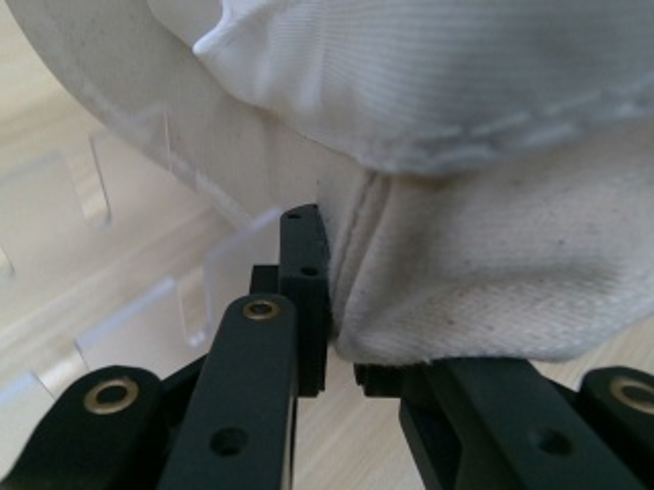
[request] Calculate the distance from the cloth bag at (524,254) to point (105,21). Answer in inches. Return JSON.
[reply] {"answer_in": 5.6}
[request] How much distance separates the camera from point (350,380)? Answer in inches. Return JSON.
[reply] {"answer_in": 6.9}
[request] I'd like to know which is nearer the camera: point (119,248) or the cloth bag at (524,254). Return JSON.
[reply] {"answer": "cloth bag at (524,254)"}
[request] Estimate the distance from the camera to point (229,74). Answer in inches. Return JSON.
[reply] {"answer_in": 4.0}
